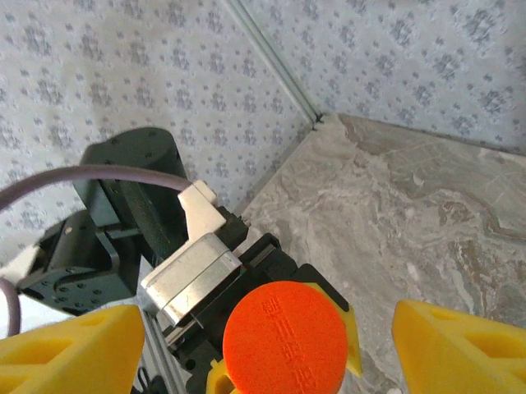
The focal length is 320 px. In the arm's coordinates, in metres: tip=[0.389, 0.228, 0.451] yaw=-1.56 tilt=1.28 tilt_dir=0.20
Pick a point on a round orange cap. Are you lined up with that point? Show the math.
Round orange cap: at (283, 336)
Spot straight below the gripper: (331, 360)
Error right in the image ≈ -0.015 m
Error up in the image ≈ 0.010 m
Image right, in the arm's axes = (cos(yaw), sin(yaw)) = (cos(-1.56), sin(-1.56)) = (0.011, -1.000)
Image up, in the arm's axes = (-sin(yaw), cos(yaw)) = (1.000, 0.011)
Move = error right × image right + error up × image up = -0.015 × (0.011, -1.000) + 0.010 × (1.000, 0.011) = (0.010, 0.015) m
Target = tip + move = (0.389, 0.228) + (0.010, 0.015) = (0.399, 0.243) m
Length of the move = √(0.010² + 0.015²) = 0.018 m
Lined up (within 0.02 m)? 0.018 < 0.02, so yes
